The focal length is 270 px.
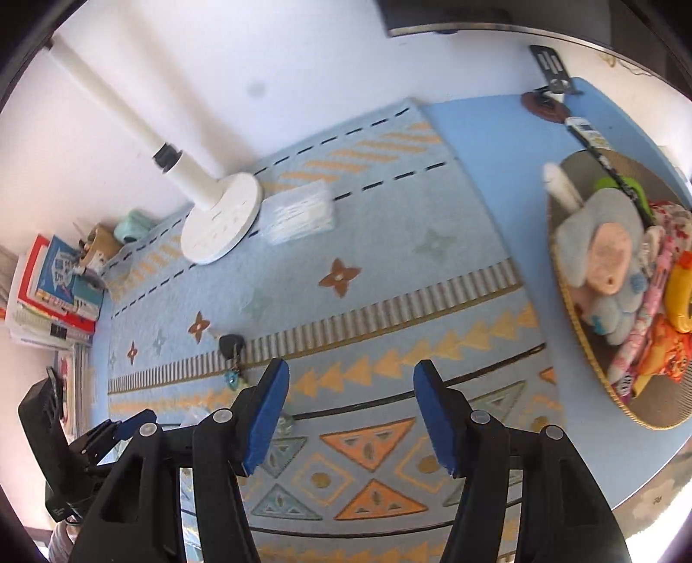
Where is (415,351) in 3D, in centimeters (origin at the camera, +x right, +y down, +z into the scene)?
(5.5, 4.8, 22.1)

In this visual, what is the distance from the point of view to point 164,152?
255 mm

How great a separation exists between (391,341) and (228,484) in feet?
0.63

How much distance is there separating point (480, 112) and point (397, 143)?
15.1cm

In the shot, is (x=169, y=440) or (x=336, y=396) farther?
(x=336, y=396)

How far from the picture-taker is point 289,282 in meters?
0.28

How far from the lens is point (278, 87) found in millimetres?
273

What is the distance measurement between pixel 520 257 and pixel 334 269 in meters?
0.19

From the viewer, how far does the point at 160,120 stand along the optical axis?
0.821 ft

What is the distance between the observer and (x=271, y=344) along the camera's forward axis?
0.27 metres

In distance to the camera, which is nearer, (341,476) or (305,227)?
(341,476)

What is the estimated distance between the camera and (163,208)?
1.338 feet

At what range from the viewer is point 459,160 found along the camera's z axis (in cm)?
27.3

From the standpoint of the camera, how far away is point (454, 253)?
0.784 ft

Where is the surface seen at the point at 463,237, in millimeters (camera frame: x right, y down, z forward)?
(109, -57, 241)

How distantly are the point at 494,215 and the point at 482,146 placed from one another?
0.384 feet

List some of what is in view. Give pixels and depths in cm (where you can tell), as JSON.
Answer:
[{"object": "grey plush toy", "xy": [606, 251]}, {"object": "basket", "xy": [658, 416]}, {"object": "key", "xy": [232, 344], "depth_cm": 26.8}]
